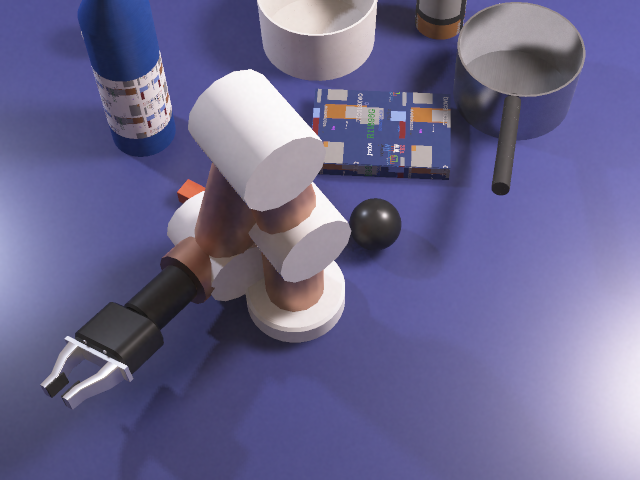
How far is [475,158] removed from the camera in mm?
1443

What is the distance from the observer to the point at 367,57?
5.057 ft

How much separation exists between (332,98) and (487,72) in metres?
0.231

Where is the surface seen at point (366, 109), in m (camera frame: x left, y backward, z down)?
(-0.064, -1.460, -0.179)

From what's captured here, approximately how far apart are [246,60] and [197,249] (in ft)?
1.345

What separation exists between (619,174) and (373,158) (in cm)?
33.1

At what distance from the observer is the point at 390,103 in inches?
57.66

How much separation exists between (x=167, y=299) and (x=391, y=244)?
0.301 metres

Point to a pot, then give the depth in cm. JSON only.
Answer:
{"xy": [518, 65], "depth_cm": 152.6}

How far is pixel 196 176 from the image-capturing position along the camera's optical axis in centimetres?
143.5

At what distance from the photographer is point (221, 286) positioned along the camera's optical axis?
125.9 cm

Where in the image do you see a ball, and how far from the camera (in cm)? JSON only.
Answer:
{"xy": [375, 224], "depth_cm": 131.5}

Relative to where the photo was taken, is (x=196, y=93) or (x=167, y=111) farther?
(x=196, y=93)

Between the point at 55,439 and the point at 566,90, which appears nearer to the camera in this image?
the point at 55,439

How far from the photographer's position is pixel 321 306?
4.212ft

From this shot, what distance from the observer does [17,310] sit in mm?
1328

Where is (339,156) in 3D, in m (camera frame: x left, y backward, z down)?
(-0.026, -1.417, -0.111)

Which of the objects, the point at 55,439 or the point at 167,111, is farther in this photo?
the point at 167,111

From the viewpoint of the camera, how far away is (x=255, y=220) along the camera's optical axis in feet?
3.714
